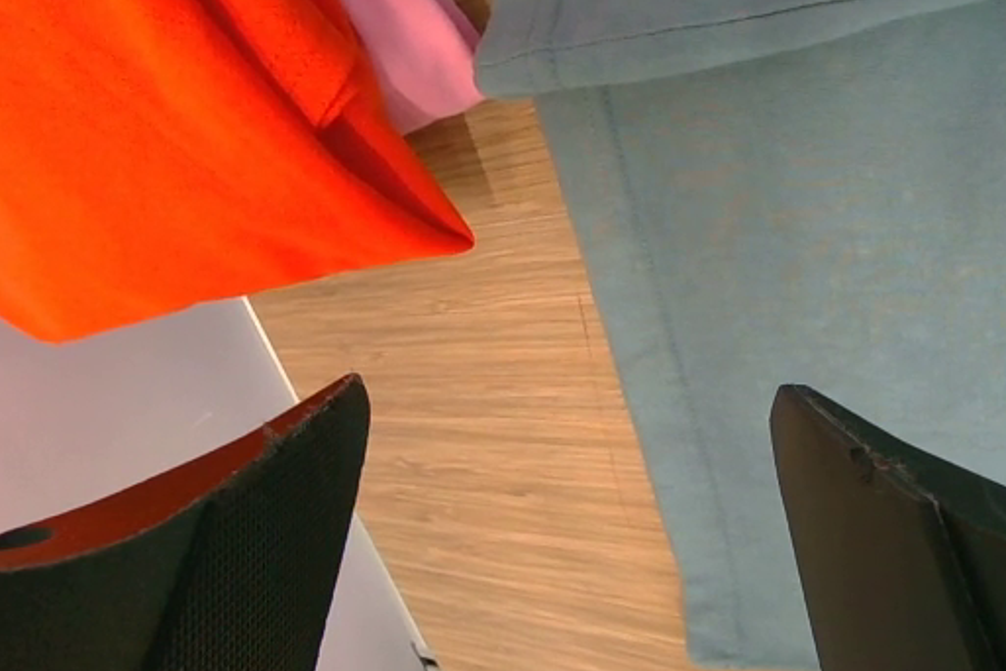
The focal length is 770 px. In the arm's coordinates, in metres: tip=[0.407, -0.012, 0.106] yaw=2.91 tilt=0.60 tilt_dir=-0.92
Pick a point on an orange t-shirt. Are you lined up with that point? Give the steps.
Orange t-shirt: pixel (181, 140)
Where the gripper would land if lowered vertically: (730, 225)
Offset right in the picture ≈ -0.120 m
Offset up in the picture ≈ 0.029 m
Picture right, in the arm's axes = (cos(yaw), sin(yaw)) = (cos(2.91), sin(2.91)) = (-0.973, 0.230)
Picture up, in the arm's axes = (-sin(yaw), cos(yaw)) = (-0.230, -0.973)
Move = offset right × picture right + offset up × picture up = -0.120 × (-0.973, 0.230) + 0.029 × (-0.230, -0.973) = (0.110, -0.056) m
New position = tip + move = (0.407, -0.012) + (0.110, -0.056) = (0.517, -0.068) m
Length of the move = √(0.110² + (-0.056)²) = 0.123 m
Lined up (within 0.02 m)? 0.123 ≥ 0.02, so no
